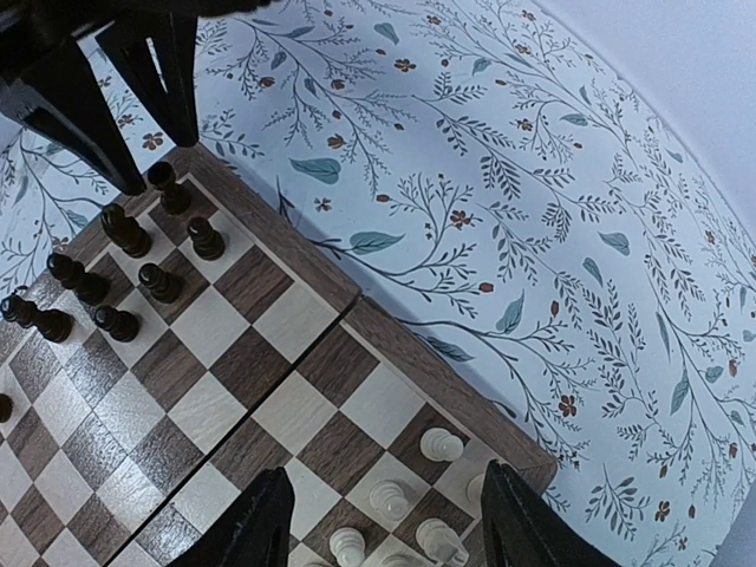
| offset from gripper axis to the dark rook near x=90, y=288 | left by 147 millimeters, up by 12 millimeters |
| the board near x=132, y=442 fingertip range | 139 millimeters |
| claw tip to the dark pawn near x=161, y=176 distance | 168 millimeters |
| forward distance from the jaw tips along the tool axis to the dark rook near x=90, y=288 | 87 millimeters |
